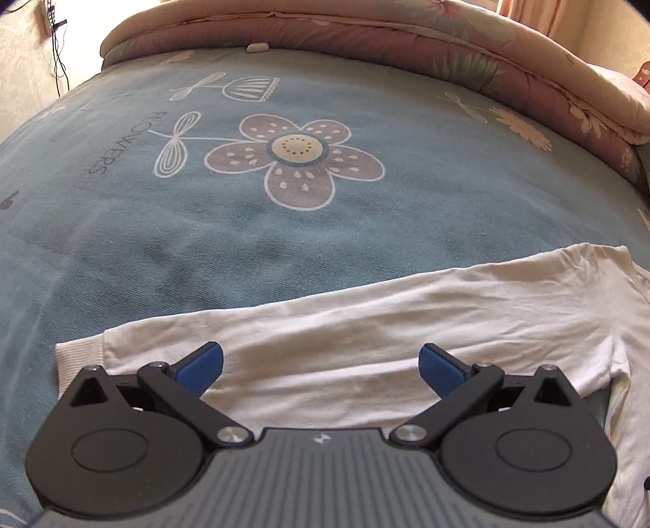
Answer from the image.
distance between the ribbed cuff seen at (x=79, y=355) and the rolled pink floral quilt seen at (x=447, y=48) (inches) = 31
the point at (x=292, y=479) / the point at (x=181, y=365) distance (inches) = 3
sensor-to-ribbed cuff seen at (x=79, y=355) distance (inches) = 6
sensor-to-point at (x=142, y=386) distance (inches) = 3
